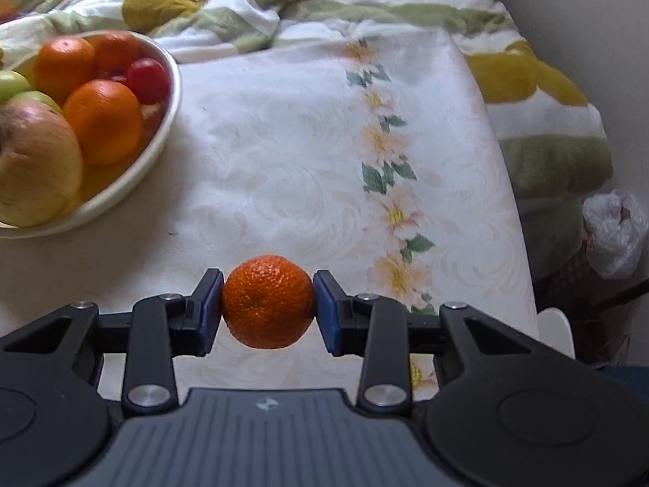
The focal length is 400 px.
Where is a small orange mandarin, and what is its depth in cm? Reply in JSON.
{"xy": [268, 308], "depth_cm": 11.8}
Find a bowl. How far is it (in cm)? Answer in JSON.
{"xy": [52, 227], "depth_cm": 20.4}
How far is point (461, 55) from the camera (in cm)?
30.3
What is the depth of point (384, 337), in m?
0.076
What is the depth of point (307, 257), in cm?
22.6
